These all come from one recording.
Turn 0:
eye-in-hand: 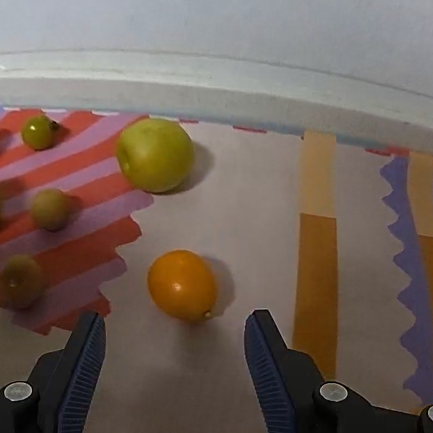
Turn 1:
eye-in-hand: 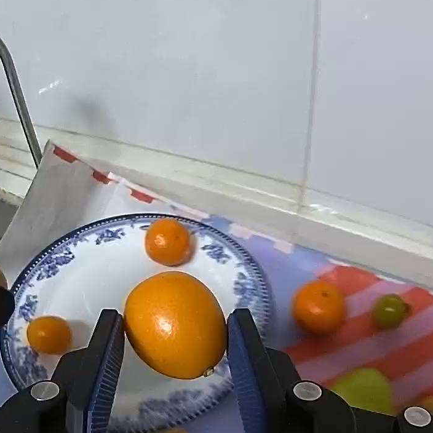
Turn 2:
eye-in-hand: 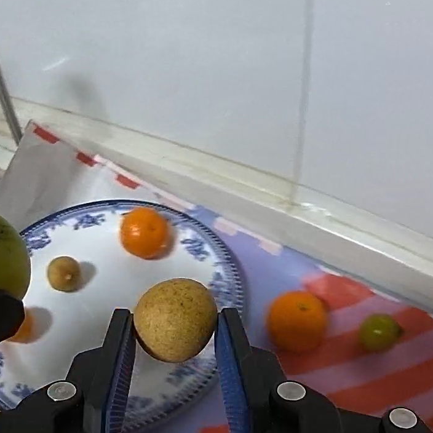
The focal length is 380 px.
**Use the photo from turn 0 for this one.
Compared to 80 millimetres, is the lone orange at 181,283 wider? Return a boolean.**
False

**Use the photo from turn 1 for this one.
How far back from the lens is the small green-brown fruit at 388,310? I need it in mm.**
About 253 millimetres

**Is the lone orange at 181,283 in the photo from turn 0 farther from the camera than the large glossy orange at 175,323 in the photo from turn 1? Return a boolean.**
True

